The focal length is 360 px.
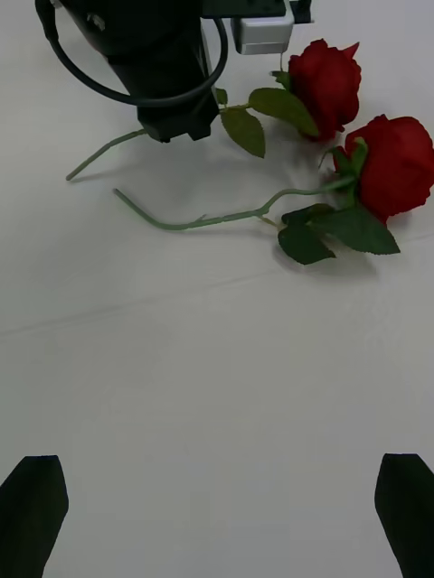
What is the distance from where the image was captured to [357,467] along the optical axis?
0.260 metres

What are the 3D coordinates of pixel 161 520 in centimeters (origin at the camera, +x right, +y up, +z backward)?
(-3.8, -17.2, -26.3)

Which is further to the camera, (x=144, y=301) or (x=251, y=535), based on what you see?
(x=144, y=301)

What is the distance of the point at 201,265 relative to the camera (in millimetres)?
329

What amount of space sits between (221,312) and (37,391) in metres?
0.175

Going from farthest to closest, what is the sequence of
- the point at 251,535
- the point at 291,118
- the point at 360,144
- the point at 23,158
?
the point at 23,158
the point at 291,118
the point at 360,144
the point at 251,535

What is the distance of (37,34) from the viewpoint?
47.4cm

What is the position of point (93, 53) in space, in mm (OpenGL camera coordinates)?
(-151, 302, -448)

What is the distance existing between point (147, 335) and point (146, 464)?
0.104 meters

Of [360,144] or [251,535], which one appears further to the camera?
[360,144]

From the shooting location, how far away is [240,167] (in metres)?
0.361

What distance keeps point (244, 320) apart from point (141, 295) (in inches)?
3.81

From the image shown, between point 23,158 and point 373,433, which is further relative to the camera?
point 23,158

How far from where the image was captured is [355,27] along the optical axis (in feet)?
1.345

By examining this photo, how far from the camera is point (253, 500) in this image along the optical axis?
0.260 metres

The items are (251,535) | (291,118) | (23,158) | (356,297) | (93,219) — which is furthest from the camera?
(23,158)

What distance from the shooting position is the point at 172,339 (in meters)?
0.309

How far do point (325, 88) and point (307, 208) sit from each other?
10.7 centimetres

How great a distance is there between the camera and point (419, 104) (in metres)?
0.362

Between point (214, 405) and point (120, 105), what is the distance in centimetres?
35.1

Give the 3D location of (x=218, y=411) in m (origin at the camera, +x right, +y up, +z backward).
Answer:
(0.005, -0.097, -0.285)

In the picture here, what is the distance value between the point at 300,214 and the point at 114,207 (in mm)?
186

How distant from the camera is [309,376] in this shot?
285mm
